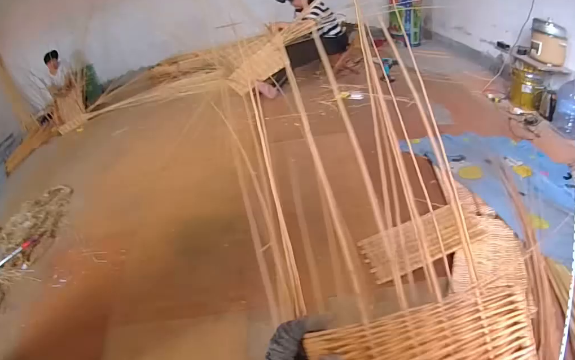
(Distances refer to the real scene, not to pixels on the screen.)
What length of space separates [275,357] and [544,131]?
83.59 inches

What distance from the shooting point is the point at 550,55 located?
1.572 meters

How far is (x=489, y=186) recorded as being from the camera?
47.87 inches

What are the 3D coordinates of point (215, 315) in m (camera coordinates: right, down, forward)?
(-0.245, 0.438, 1.069)

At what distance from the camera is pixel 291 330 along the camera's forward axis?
11.26 inches

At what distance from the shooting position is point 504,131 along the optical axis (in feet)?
5.759

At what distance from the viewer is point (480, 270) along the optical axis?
955 millimetres

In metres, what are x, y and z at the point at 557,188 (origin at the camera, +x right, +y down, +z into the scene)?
(1.123, -0.026, 1.140)

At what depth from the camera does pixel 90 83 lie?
9.668ft

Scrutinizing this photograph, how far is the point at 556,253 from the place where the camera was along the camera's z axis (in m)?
0.901

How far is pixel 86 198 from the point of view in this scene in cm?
184.7

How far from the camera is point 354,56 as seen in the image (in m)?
2.419

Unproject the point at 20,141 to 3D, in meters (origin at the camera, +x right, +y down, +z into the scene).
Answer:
(-3.032, -0.634, 3.107)
